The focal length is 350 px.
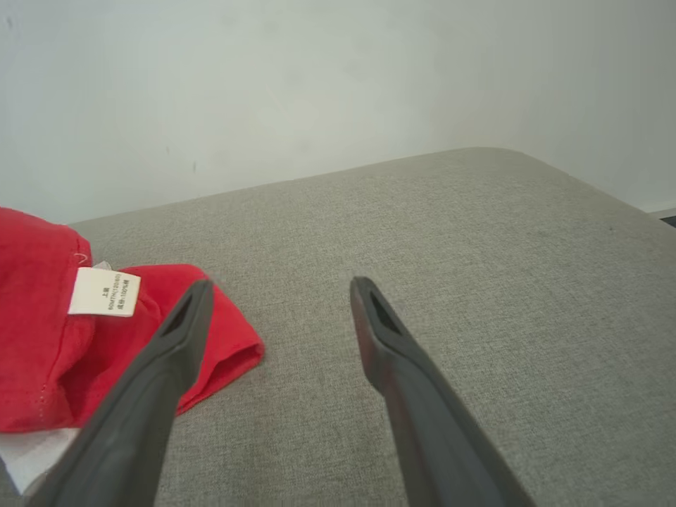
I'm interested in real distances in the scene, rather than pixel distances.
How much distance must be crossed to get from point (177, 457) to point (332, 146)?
48.5cm

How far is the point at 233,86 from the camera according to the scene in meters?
0.48

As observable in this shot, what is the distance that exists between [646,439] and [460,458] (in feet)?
0.50

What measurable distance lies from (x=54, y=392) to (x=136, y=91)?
46.1 cm

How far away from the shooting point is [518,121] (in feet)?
1.94

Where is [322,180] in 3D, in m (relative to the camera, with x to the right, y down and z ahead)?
(-0.019, -0.086, 0.410)

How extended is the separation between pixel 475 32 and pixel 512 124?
15.9 centimetres

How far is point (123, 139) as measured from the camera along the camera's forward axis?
1.584ft

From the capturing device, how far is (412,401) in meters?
0.07

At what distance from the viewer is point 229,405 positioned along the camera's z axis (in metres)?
0.18

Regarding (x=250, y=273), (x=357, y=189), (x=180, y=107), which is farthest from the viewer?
(x=180, y=107)

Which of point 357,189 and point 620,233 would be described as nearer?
point 620,233

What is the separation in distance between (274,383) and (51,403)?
0.10 meters

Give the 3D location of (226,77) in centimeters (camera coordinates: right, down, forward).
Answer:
(-15.7, -25.1, 47.3)

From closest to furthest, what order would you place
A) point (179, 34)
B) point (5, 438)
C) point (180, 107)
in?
point (5, 438)
point (179, 34)
point (180, 107)

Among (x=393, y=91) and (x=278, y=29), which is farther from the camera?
(x=393, y=91)

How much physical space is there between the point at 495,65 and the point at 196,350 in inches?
23.96

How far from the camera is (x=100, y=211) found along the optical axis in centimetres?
52.9

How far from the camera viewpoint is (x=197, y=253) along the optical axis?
0.28m

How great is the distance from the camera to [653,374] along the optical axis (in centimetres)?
18.0

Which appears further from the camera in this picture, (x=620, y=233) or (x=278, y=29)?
(x=278, y=29)

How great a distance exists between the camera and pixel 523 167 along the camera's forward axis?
40.4 cm

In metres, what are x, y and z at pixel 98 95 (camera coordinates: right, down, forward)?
(-0.338, -0.225, 0.445)
